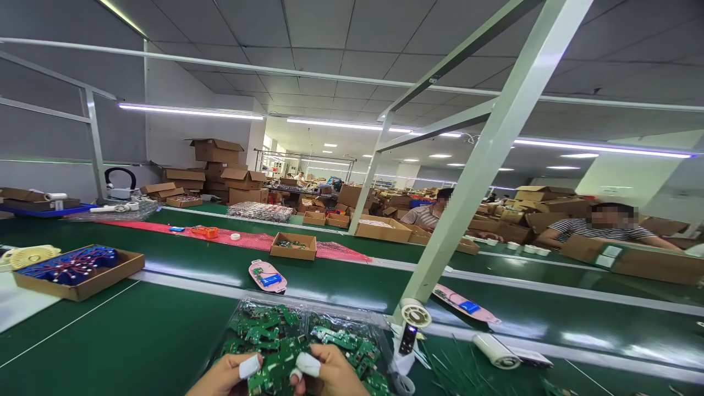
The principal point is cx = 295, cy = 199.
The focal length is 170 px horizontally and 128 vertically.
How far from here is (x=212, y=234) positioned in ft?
3.081

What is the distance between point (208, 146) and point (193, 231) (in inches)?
97.00

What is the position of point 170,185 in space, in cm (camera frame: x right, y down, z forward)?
(-113.4, -17.0, 156.8)

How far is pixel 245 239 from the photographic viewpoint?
952 millimetres

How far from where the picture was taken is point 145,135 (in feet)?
7.679

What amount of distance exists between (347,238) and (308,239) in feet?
1.331

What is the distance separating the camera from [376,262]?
868 mm

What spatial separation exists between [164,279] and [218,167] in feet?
9.234

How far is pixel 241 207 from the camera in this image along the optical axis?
1431 mm

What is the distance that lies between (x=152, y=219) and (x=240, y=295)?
1.065 m

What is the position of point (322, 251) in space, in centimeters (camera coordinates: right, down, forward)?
(14.6, 36.2, 91.6)

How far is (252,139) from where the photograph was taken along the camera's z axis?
367.0 cm

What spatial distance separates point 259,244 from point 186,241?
41.0 cm

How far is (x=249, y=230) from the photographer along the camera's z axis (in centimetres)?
136.3

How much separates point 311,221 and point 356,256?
556 millimetres

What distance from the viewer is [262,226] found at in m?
1.335

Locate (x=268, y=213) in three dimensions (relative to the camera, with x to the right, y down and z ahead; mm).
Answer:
(-208, 145, 1340)

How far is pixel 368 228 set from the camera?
1.195 metres
